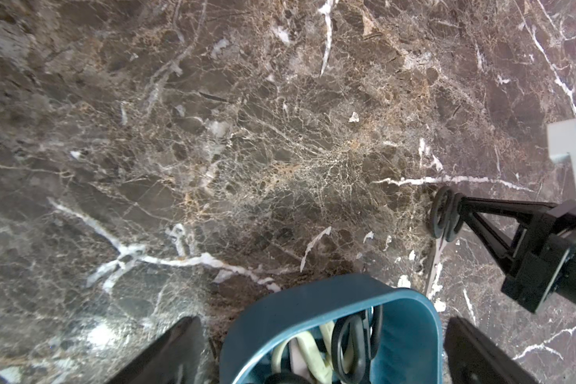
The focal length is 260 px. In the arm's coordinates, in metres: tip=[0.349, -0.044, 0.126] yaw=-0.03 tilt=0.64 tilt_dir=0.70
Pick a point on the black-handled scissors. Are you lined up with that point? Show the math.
Black-handled scissors: at (363, 327)
Where the gripper would land if lowered vertically: (249, 247)
Gap right in the image ≈ 0.085 m
Gap up in the image ≈ -0.067 m
Image right, in the arm's axes = (cos(yaw), sin(yaw)) = (cos(-0.03), sin(-0.03)) = (1.000, -0.030)
Image up, in the arm's axes = (-sin(yaw), cos(yaw)) = (0.030, 1.000)
Move = gap right × image right + gap up × image up = 0.085 × (1.000, -0.030) + (-0.067) × (0.030, 1.000) = (0.083, -0.070) m
New position = tip + move = (0.349, -0.044) + (0.083, -0.070) = (0.432, -0.114) m
Length of the move = √(0.083² + (-0.070)²) = 0.109 m
Lined up (within 0.02 m)? 0.109 ≥ 0.02, so no
